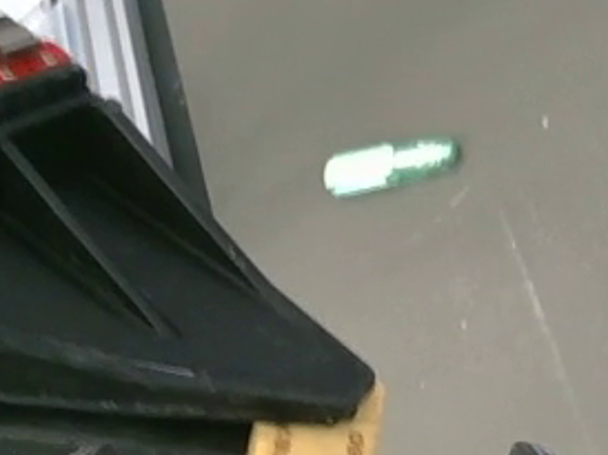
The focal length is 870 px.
### What's the camera's distance to pixel x=285, y=267? No need to be exact.
Looks like 56 centimeters.

### How far is pixel x=396, y=329 from me, looking through this camera? No need to be exact.
Depth: 50 centimeters.

### Give me the range from the camera to pixel x=498, y=92. No need to be exact.
Somewhere near 51 centimeters.

